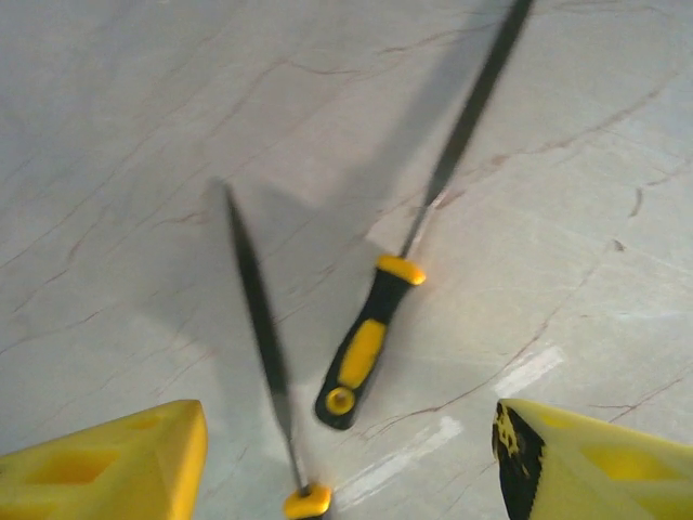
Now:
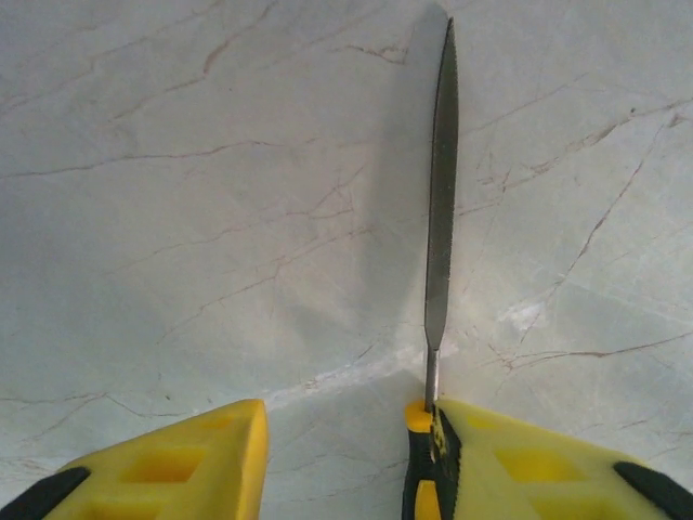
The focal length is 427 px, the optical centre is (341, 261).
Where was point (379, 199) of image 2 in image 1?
[216, 325]
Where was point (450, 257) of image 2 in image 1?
[284, 356]
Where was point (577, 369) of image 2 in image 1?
[421, 427]
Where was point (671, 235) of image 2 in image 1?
[448, 295]
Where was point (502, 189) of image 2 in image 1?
[305, 293]
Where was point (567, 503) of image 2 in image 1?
on the gripper
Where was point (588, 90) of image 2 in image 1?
[340, 206]
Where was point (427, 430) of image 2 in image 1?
[300, 515]
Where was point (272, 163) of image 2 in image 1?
[131, 317]
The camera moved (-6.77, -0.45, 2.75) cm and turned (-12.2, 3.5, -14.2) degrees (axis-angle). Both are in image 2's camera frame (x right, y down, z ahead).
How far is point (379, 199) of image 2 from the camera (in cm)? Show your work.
Match in image 1: (216, 325)
Lens distortion: small
With the camera's turn undone = (216, 325) rotated by (12.2, -3.5, 14.2) degrees = (187, 198)
Parallax in x = 187 - 379 = -192 px
Pixels from centre = 187 - 341 = -154 px
Depth = (focal length × move right - pixels from centre × move ahead) / parallax = (427 × (-6.77) - (-154) × 2.75) / (-192) = (-2890.79 - (-423.5)) / (-192) = -2467.29 / (-192) = 12.9 cm
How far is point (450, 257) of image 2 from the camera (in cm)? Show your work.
Match in image 1: (284, 356)
Lens distortion: small
With the camera's turn undone = (284, 356) rotated by (12.2, -3.5, 14.2) degrees = (249, 245)
Parallax in x = 249 - 450 = -201 px
Pixels from centre = 249 - 341 = -92 px
Depth = (focal length × move right - pixels from centre × move ahead) / parallax = (427 × (-6.77) - (-92) × 2.75) / (-201) = (-2890.79 - (-253)) / (-201) = -2637.79 / (-201) = 13.1 cm
